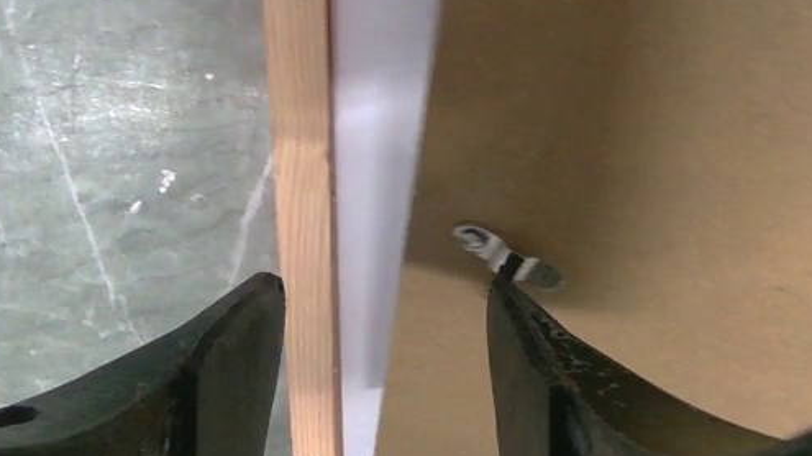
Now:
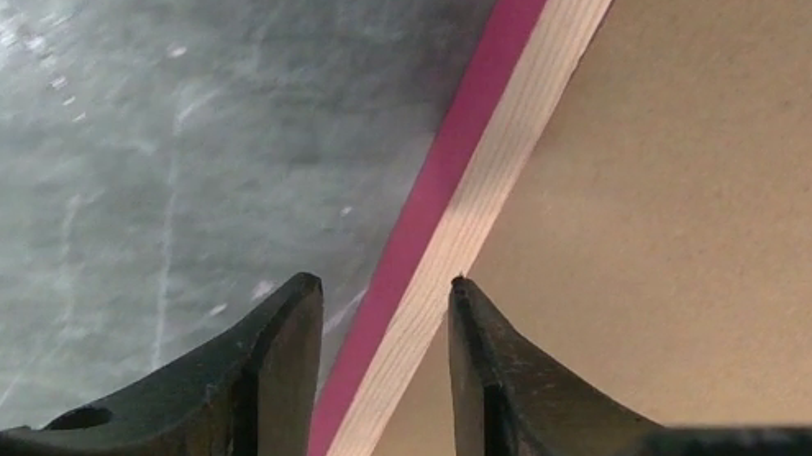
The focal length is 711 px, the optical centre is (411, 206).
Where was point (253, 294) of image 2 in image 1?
[161, 185]
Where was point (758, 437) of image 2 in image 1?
on the gripper
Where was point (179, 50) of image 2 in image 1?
out of view
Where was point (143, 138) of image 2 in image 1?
out of view
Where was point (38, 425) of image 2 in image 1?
[29, 351]
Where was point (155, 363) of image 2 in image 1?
[102, 272]
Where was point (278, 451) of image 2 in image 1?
on the gripper
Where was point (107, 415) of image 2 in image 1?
on the gripper
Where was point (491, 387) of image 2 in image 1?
on the gripper
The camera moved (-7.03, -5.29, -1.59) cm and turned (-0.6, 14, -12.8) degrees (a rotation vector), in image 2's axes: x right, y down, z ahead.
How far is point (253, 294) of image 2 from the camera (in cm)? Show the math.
Match in image 1: (161, 185)
Lens distortion: small
With the camera's turn undone = (161, 185) rotated by (0.6, -14, 12.8) degrees = (-42, 91)
Disparity in x = -42 - 253 = -295 px
Pixels from centre = -42 - 411 = -453 px
Depth = (focal length * move right - pixels from centre * move ahead) / disparity = (711 * (-7.03) - (-453) * (-1.59)) / (-295) = (-4998.33 - 720.27) / (-295) = -5718.6 / (-295) = 19.4 cm
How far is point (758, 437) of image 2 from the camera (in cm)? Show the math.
Match in image 1: it moves with the camera, so can't triangulate
Estimated depth: about 3.4 cm
